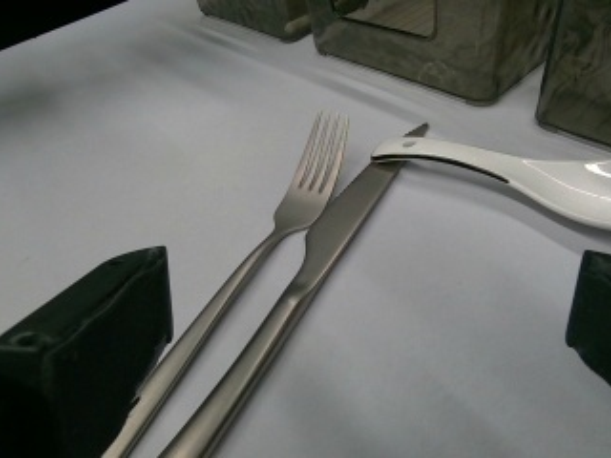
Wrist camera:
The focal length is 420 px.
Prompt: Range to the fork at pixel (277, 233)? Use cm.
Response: 19.1 cm

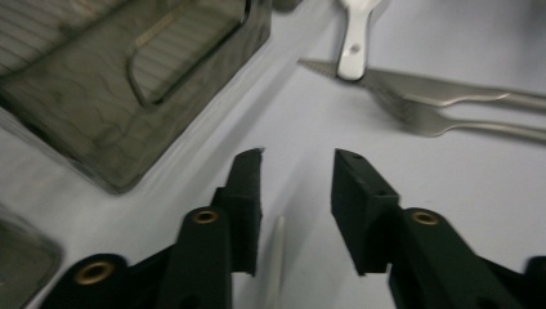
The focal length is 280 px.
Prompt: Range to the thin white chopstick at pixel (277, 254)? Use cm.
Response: 12.5 cm

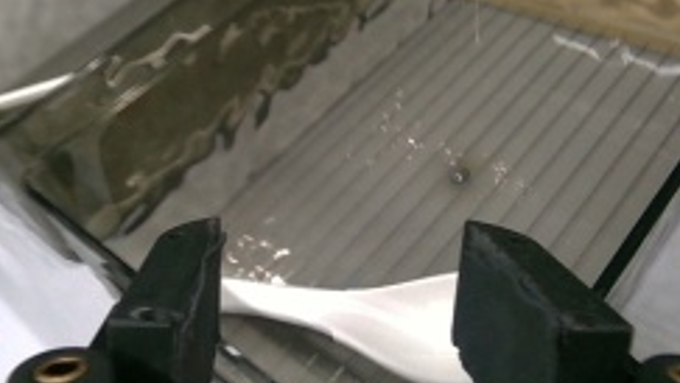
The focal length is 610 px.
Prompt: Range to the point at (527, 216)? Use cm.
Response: 23.9 cm

